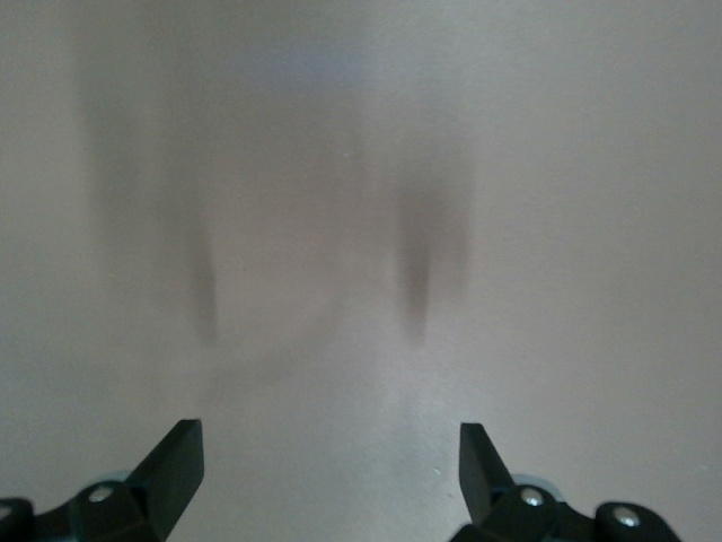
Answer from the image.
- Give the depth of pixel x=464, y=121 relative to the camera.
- Roughly 17.4 centimeters
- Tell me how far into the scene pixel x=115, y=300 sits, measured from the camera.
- Roughly 18.7 centimeters
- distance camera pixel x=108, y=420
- Roughly 19.8 centimeters
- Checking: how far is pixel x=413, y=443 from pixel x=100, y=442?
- Roughly 14.4 centimeters
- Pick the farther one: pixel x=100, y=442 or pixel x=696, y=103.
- Pixel x=100, y=442
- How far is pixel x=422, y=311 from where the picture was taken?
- Roughly 18.9 centimeters
